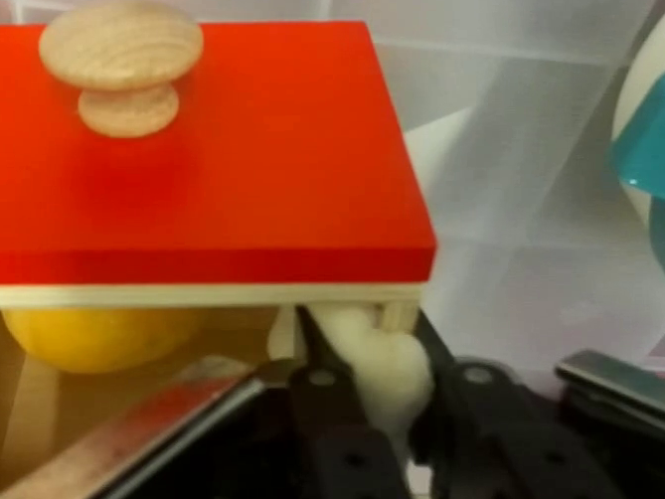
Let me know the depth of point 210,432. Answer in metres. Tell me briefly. 0.108 m or so.
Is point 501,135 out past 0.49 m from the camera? no
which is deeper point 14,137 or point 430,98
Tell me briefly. That would be point 430,98.
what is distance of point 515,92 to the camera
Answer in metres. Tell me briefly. Looks like 0.230 m.
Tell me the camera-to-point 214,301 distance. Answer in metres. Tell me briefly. I'd say 0.125 m.
